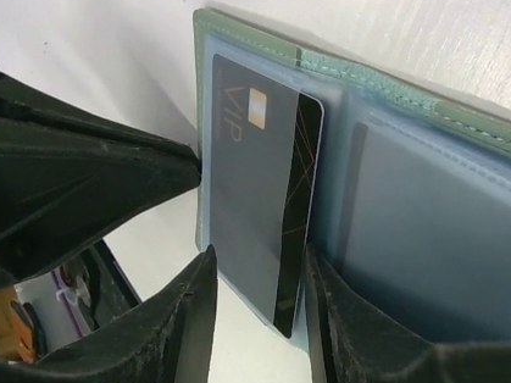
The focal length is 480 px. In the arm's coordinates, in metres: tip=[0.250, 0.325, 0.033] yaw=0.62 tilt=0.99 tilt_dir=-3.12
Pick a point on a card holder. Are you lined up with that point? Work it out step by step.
Card holder: at (481, 226)
Where the gripper would land if it went straight down: (284, 252)
Error right in the image ≈ 0.061 m
Error up in the image ≈ 0.030 m
Image right, in the arm's axes = (cos(yaw), sin(yaw)) = (cos(0.62), sin(0.62)) = (0.814, 0.581)
Image up, in the arm's axes = (-sin(yaw), cos(yaw)) = (-0.581, 0.814)
Move = error right × image right + error up × image up = 0.061 × (0.814, 0.581) + 0.030 × (-0.581, 0.814) = (0.032, 0.060) m
Goal = tip + move = (0.250, 0.325) + (0.032, 0.060) = (0.282, 0.385) m
Length of the move = √(0.032² + 0.060²) = 0.068 m
Lined up (within 0.02 m)? 0.068 ≥ 0.02, so no
